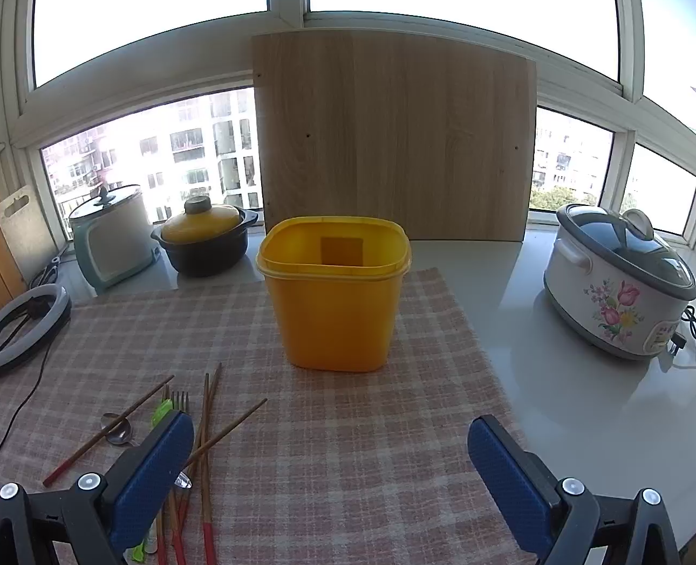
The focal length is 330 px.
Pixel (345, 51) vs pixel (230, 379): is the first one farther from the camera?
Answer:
Yes
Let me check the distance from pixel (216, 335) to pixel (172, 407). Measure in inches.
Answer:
It's about 5.2 inches.
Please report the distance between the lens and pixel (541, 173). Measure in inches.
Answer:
Maybe 29.3 inches.
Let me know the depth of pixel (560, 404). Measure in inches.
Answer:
About 12.4 inches from the camera.
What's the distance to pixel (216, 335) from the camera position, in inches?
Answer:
Looks like 16.3 inches.
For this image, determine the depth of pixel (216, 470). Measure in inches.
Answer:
I'd estimate 10.1 inches.
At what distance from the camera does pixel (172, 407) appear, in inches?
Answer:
I'd say 11.7 inches.
